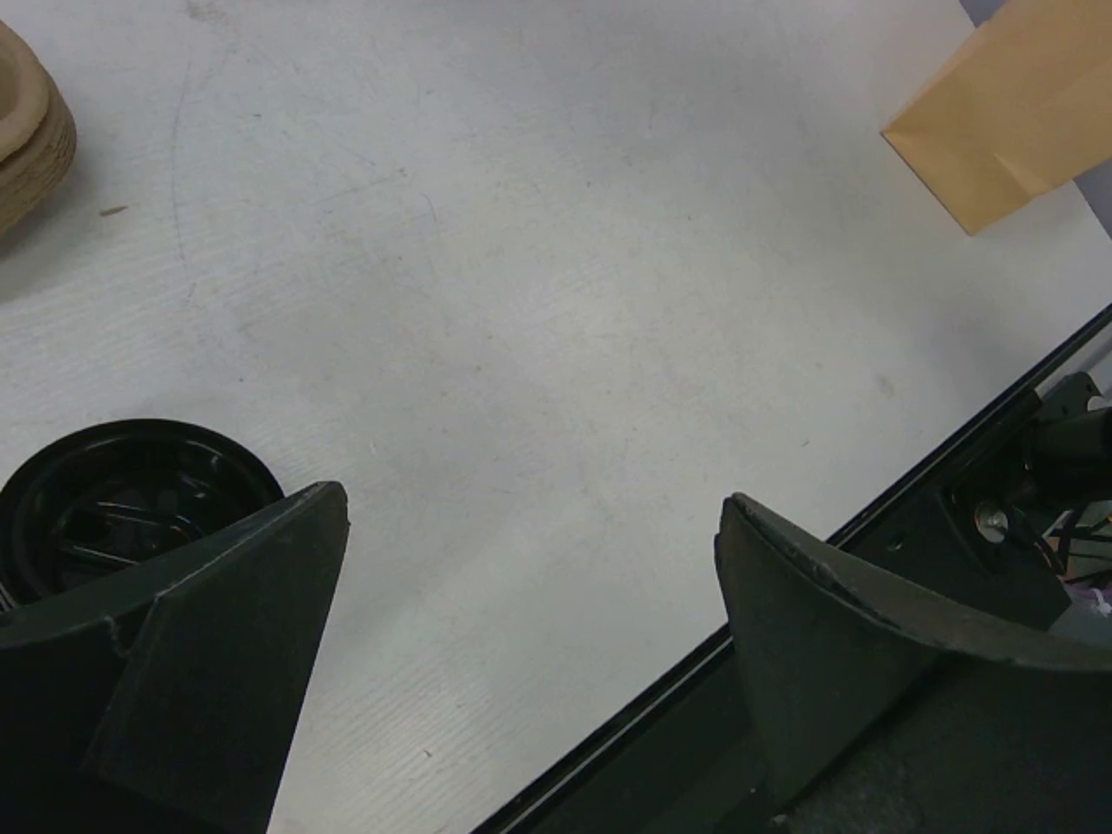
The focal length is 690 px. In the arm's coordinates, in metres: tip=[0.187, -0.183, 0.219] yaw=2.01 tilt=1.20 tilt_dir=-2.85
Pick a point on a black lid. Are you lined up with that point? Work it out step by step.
Black lid: pixel (129, 490)
Spot straight below the gripper: (399, 569)
Error right in the picture ≈ -0.110 m
Error up in the picture ≈ 0.021 m
Picture right, in the arm's axes = (cos(yaw), sin(yaw)) = (cos(2.01), sin(2.01)) = (-0.425, 0.905)
Picture up, in the arm's axes = (-sin(yaw), cos(yaw)) = (-0.905, -0.425)
Move = error right * picture right + error up * picture up = -0.110 * (-0.425, 0.905) + 0.021 * (-0.905, -0.425) = (0.028, -0.108) m
New position = tip + move = (0.187, -0.183) + (0.028, -0.108) = (0.215, -0.291) m
Length of the move = sqrt(0.028^2 + (-0.108)^2) = 0.112 m
Lined up (within 0.02 m)? 0.112 >= 0.02, so no
